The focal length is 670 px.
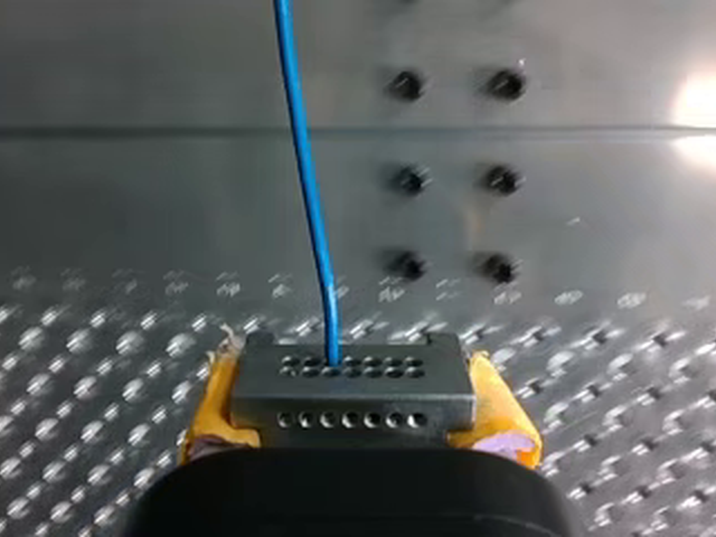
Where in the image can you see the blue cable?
[305, 168]

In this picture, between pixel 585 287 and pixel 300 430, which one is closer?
pixel 300 430

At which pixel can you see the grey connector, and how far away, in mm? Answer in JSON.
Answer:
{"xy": [354, 381], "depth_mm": 116}

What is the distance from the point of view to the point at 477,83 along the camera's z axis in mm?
216

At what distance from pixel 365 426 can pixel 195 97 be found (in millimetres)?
152

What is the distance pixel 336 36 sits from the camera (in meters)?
0.22

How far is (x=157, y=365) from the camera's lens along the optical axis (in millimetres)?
257

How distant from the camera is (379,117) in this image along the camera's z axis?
0.22 m

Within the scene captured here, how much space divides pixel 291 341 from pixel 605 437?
0.12 m

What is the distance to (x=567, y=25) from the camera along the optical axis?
20.8 centimetres

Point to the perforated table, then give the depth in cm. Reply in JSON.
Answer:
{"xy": [32, 336], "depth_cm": 26.0}

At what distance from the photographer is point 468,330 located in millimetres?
238

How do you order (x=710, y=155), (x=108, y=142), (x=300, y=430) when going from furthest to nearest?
(x=108, y=142) → (x=710, y=155) → (x=300, y=430)

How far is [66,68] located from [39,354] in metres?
0.11

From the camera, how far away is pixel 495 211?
0.740ft

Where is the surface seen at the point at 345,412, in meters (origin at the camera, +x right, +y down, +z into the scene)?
(-0.002, 0.024, 0.113)

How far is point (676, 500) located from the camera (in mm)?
246

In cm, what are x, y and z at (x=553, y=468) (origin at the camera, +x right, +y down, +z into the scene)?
(7.2, 7.4, 24.8)

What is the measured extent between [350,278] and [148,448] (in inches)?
4.35
